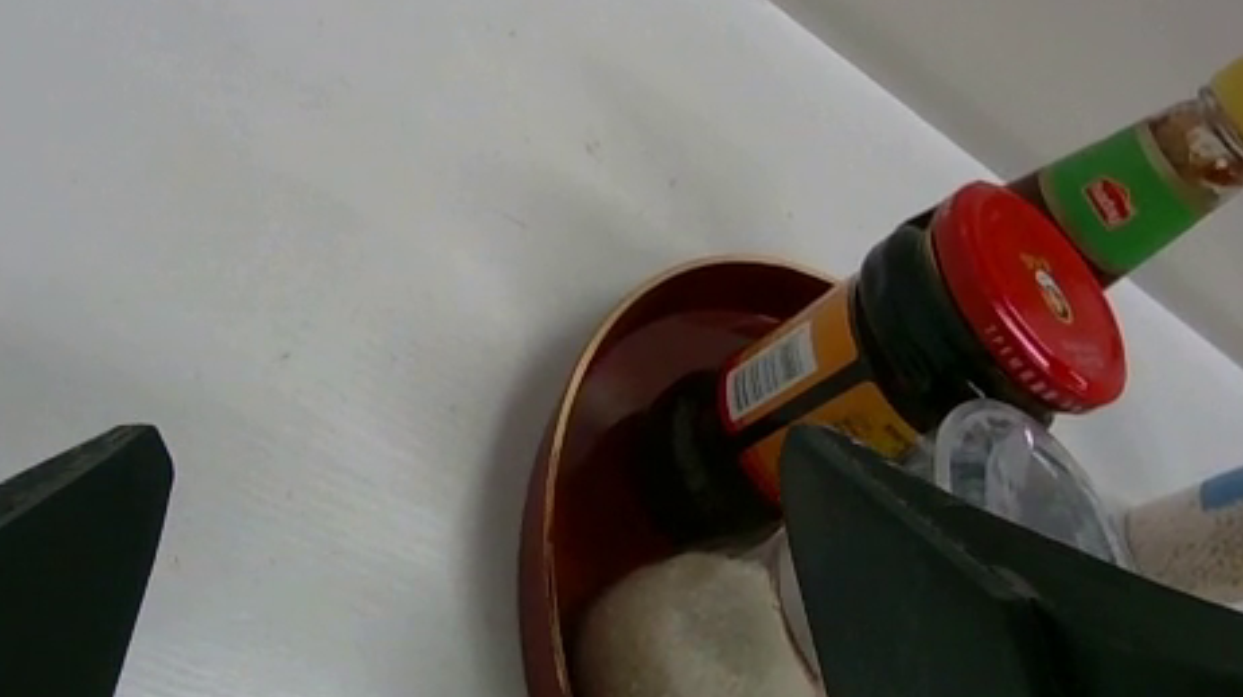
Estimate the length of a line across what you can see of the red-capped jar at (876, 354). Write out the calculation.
Real size ≈ 13.8 cm
Opposite edges: (641, 442), (1090, 275)
Size in pixels = √((1090 − 641)² + (442 − 275)²) = 479 px
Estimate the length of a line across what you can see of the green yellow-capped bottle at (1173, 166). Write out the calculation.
Real size ≈ 3.2 cm
Opposite edges: (1148, 120), (1202, 217)
Size in pixels = √((1202 − 1148)² + (217 − 120)²) = 111 px
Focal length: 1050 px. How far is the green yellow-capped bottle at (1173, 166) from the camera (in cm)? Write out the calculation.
Distance from the camera = focal length × real size ÷ size in pixels = 1050 × 3.2 ÷ 111 = 30.3 cm
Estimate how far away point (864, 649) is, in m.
0.117
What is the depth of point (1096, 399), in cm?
25.6
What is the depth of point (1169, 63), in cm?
60.6
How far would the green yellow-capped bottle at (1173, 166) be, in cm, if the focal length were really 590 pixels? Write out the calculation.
Distance from the camera = focal length × real size ÷ size in pixels = 590 × 3.2 ÷ 111 = 17.0 cm
